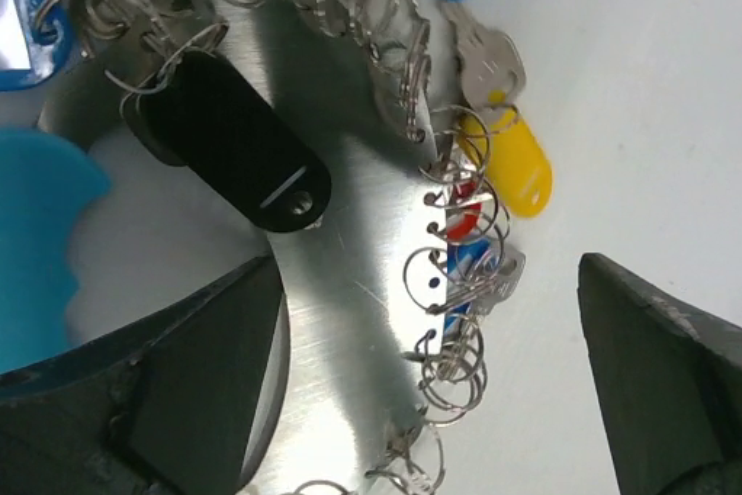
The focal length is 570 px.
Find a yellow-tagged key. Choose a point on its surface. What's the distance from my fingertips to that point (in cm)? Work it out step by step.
Where the fingertips would meet: at (423, 266), depth ≈ 14.9 cm
Yellow-tagged key: at (519, 172), depth ≈ 18.0 cm
Ahead = object depth - fingertip depth = 18.0 - 14.9 = 3.1 cm
Right of the fingertips ≈ 3.0 cm
Down from the fingertips ≈ -2.6 cm
Distance = √(ahead² + right² + down²) = √(3.1² + 3.0² + (-2.6)²) = 5.0 cm
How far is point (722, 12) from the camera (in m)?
0.209
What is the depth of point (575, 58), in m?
0.179
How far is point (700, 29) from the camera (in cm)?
20.6
